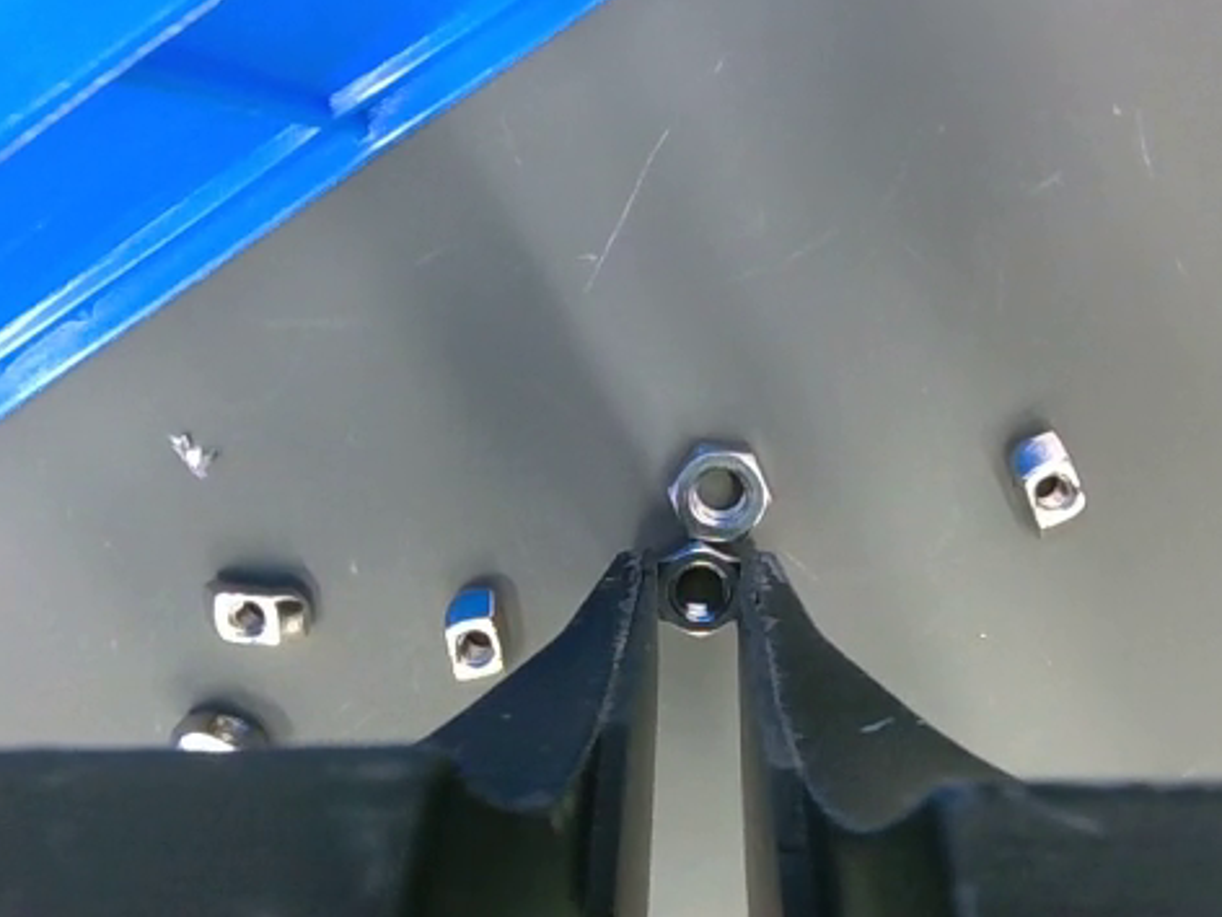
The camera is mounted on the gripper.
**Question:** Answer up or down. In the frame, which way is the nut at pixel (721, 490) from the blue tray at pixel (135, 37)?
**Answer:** Down.

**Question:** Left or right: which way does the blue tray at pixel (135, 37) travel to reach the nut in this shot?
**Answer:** Right.

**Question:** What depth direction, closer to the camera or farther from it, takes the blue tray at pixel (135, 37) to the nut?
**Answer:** Farther.

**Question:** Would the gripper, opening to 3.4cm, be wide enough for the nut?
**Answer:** Yes.

